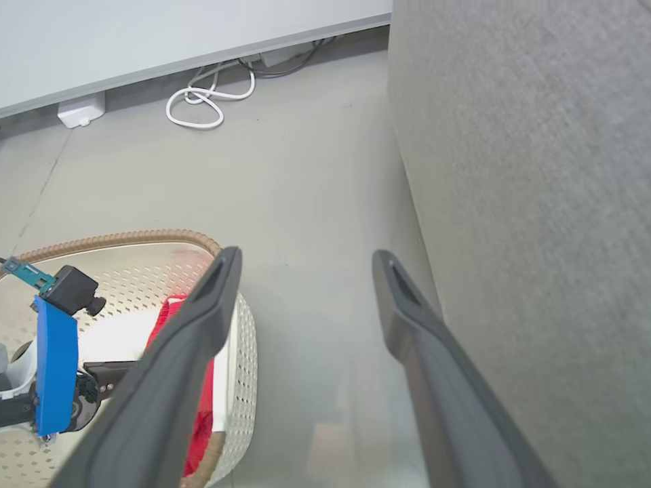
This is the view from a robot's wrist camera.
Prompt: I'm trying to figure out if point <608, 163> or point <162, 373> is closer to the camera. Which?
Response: It's point <162, 373>.

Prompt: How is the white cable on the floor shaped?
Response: Loosely coiled in loops

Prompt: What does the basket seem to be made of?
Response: It seems to be made of perforated cream plastic.

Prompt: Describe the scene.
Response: Two grey gripper fingers reach over a smooth grey floor, with a textured grey surface along the right side. At the lower left is a cream basket with a tan rim, with something red and something white in it, and a device with a blue part is in front of it. A white cable lies on the floor near the edge of a white surface at the top.

